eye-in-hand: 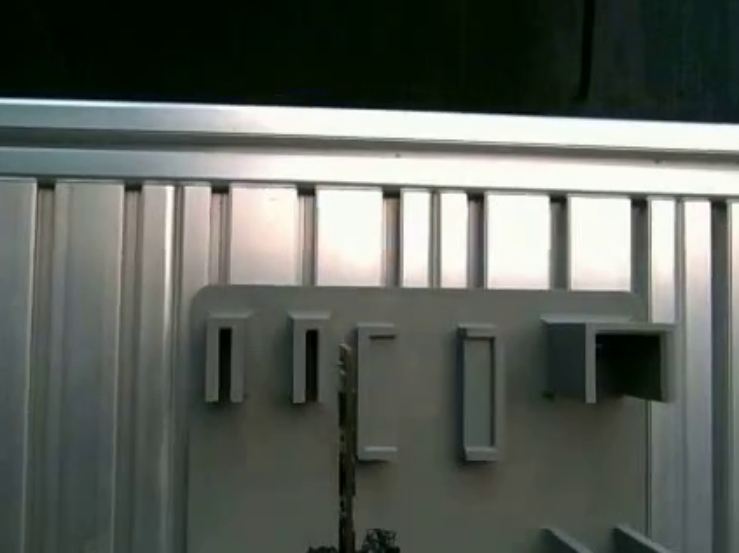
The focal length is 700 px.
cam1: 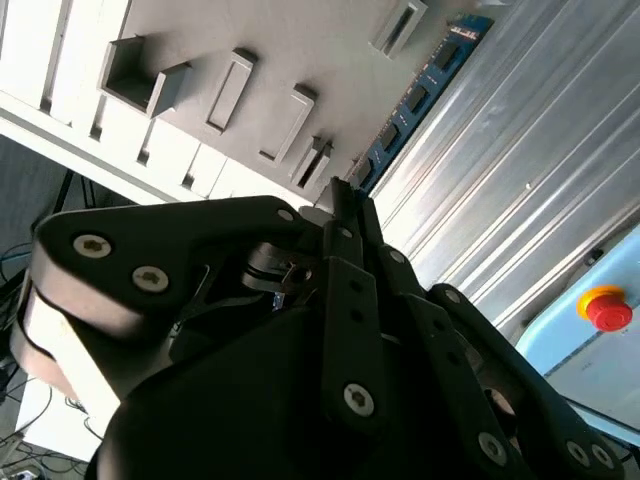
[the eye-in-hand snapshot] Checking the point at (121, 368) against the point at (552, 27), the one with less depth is the point at (121, 368).
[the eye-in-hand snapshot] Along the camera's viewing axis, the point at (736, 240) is 34.6 centimetres out.
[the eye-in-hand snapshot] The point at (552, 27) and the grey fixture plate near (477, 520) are 103.4 centimetres apart.
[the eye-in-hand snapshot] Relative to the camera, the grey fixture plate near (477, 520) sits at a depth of 31.2 centimetres.
